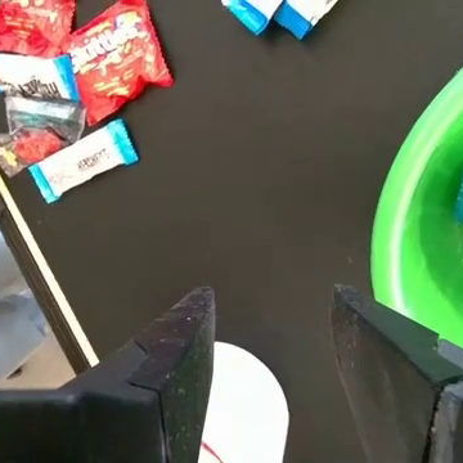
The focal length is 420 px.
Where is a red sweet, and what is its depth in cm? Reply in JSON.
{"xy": [30, 23], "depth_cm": 32.7}
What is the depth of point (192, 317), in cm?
8.3
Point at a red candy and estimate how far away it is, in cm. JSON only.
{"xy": [118, 62], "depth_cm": 30.6}
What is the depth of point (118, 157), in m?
0.326
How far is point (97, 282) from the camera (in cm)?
36.3
